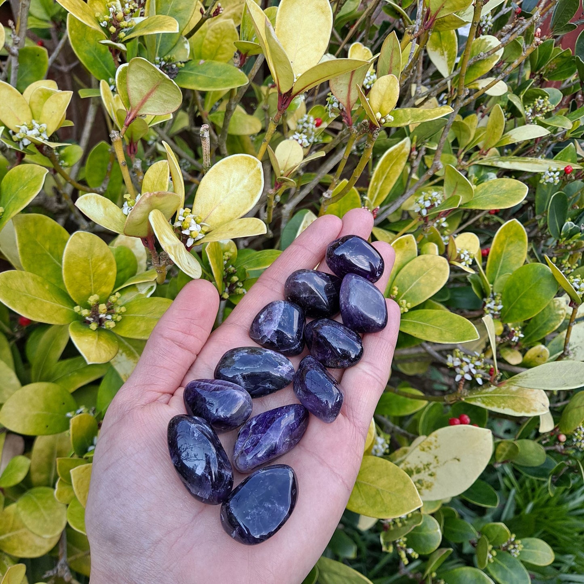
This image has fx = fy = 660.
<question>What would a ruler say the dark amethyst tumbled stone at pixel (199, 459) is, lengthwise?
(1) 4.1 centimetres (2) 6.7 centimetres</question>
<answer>(1)</answer>
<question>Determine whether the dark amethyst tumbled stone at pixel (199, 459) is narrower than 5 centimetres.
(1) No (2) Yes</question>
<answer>(2)</answer>
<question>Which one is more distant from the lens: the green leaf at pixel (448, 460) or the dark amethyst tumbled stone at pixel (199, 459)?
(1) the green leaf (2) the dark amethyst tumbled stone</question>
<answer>(1)</answer>
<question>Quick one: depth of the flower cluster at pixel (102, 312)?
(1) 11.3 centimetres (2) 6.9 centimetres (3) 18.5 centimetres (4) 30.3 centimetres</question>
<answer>(4)</answer>
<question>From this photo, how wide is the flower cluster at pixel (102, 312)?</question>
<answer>2.2 centimetres</answer>
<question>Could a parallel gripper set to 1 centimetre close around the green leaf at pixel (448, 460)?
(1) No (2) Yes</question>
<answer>(1)</answer>
